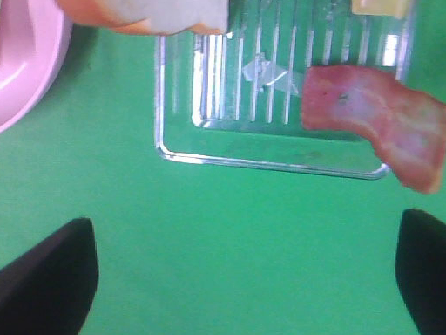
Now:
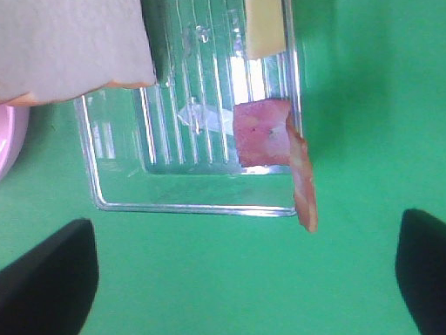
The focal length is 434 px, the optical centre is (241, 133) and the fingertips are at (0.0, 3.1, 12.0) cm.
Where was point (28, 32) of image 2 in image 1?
out of view
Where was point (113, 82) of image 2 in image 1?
[201, 24]
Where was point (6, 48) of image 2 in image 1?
out of view
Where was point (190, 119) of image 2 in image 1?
[255, 75]
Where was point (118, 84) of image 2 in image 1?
[203, 26]
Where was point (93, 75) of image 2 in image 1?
[190, 12]
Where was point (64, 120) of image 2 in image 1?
[104, 60]
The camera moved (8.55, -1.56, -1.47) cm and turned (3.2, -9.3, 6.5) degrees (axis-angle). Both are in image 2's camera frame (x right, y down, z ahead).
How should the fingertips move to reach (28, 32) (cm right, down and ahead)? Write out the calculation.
In image 1: out of view, so can't triangulate
Depth ≈ 20.7 cm
Right of the camera ≈ -10.0 cm
Down from the camera ≈ -4.7 cm
Offset = (right, down, depth) - fingertips = (-10.0, -4.7, 20.7) - (0.0, 3.1, 12.0) = (-10.0, -7.8, 8.7) cm
If I closed now, would that point be between the fingertips? no
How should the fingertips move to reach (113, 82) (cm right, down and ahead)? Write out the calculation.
In image 1: (201, 24)
Lens distortion: small
With the camera's turn undone = (201, 24) rotated by (-3.2, 9.3, -6.5) degrees = (261, 51)
Parallax in x = 261 - 113 = 148 px
Pixels from centre = 261 - 241 = 20 px
Depth = (focal length × move right - pixels from centre × move ahead) / parallax = (434 × 8.55 - 20 × (-1.47)) / 148 = (3710.7 - (-29.4)) / 148 = 3740.1 / 148 = 25.3 cm
Right of the camera = (x - centre x) × depth / focal length = (113 - 241) × 25.3 / 434 = -7.5 cm
Down from the camera = (y - centre y) × depth / focal length = (82 - 133) × 25.3 / 434 = -3.0 cm
Offset = (right, down, depth) - fingertips = (-7.5, -3.0, 25.3) - (0.0, 3.1, 12.0) = (-7.5, -6.1, 13.3) cm
If I closed now, would that point be between the fingertips? no
